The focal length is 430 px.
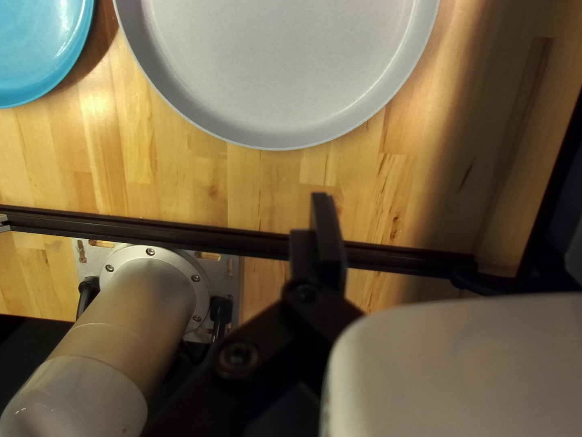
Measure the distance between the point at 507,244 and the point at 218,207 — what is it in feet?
0.95

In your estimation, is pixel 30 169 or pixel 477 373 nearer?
pixel 477 373

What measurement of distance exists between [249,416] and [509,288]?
383 mm

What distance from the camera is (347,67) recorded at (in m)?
0.36

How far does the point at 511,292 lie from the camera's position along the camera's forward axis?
0.40 m

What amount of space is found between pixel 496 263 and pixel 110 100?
40.9 centimetres

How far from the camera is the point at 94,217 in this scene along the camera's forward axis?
45.2cm

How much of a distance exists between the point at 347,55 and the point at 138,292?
28.2cm

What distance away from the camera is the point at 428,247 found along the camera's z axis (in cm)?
43.7

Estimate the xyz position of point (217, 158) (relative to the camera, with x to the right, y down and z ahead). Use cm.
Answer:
(-7.1, -5.8, 41.2)

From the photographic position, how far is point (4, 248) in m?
0.48

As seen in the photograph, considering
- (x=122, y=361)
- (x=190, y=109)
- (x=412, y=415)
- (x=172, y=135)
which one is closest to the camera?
(x=412, y=415)

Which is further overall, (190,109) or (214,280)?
(214,280)

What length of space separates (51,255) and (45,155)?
122 mm

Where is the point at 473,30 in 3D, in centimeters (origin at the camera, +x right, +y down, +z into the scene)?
(14.4, -14.9, 34.3)

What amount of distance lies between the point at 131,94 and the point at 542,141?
36.8 centimetres

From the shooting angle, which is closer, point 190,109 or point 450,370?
point 450,370

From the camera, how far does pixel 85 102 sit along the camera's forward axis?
0.40 m

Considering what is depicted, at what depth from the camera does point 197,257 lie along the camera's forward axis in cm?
46.2

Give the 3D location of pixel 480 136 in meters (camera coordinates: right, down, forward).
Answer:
(0.166, -0.072, 0.382)

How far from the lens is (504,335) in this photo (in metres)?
0.07

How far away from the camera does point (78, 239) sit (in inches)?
18.16

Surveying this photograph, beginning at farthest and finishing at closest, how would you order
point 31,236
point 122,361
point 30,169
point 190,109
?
point 31,236 → point 30,169 → point 190,109 → point 122,361
